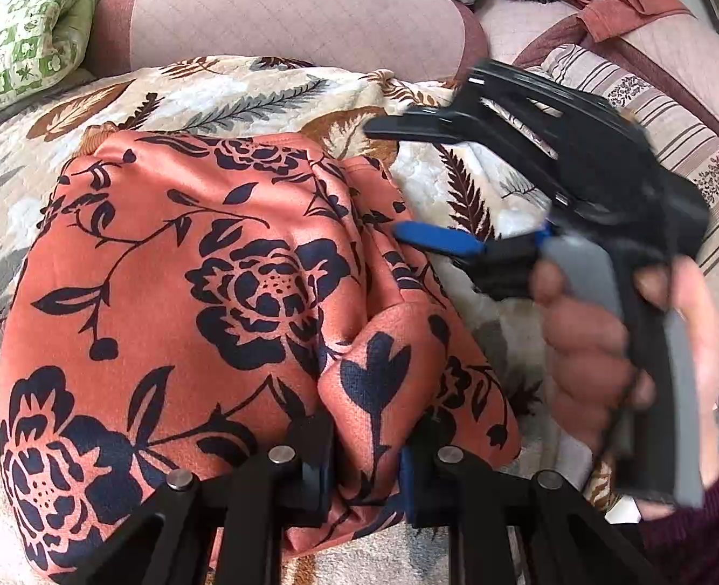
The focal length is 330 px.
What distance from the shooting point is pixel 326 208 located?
15.9 centimetres

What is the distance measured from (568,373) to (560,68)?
0.785 meters

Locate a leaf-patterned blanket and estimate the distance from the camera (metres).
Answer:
(233, 93), 0.334 metres

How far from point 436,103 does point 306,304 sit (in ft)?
1.521

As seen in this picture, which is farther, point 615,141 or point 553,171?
point 553,171

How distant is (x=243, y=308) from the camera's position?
11.7 cm

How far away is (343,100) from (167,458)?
1.365ft

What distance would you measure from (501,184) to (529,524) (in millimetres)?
382

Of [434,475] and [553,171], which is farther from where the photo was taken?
[553,171]

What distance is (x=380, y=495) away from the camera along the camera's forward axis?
8.3 centimetres

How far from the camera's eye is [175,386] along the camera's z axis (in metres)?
0.089

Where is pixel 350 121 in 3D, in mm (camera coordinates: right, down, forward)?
(-11, -200, 351)

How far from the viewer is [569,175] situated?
0.114 m

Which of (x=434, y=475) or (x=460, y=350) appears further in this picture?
(x=460, y=350)

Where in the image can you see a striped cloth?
(686, 152)

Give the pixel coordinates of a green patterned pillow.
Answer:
(7, 44)

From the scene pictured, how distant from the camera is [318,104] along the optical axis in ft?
1.178

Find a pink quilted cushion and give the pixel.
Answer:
(287, 17)

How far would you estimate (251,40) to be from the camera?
0.409 m

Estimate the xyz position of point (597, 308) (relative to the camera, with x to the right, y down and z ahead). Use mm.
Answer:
(91, 5, 103)

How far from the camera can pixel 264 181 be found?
16.7 centimetres
